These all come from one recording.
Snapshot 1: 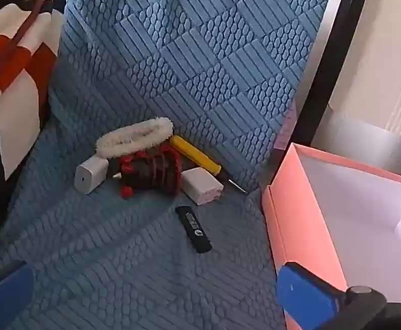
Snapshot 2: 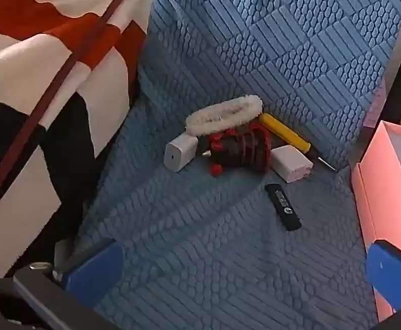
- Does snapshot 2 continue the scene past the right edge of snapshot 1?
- no
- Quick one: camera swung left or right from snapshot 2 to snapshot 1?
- right
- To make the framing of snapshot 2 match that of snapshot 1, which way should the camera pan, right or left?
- right
